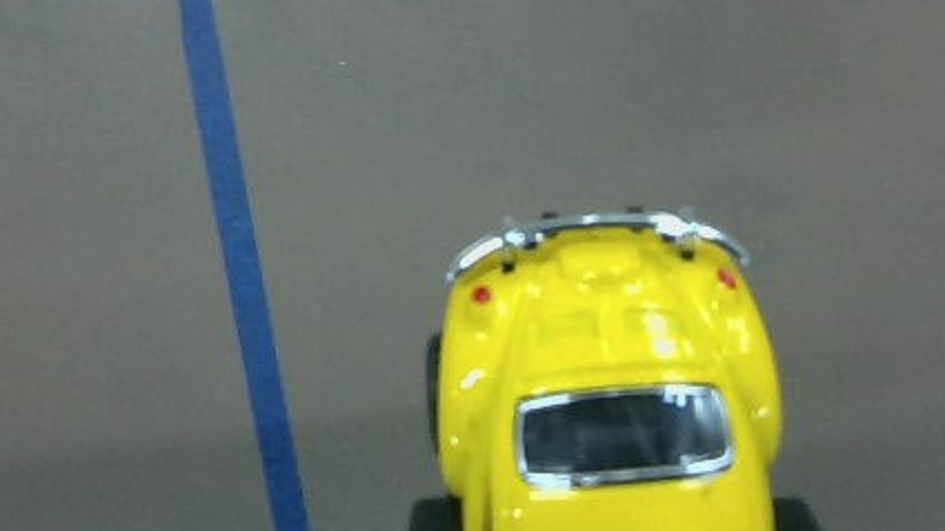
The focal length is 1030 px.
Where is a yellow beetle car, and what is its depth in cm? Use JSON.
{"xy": [605, 396], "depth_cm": 13.6}
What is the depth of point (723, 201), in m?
0.28
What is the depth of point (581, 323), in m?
0.14
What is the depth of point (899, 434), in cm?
28.4
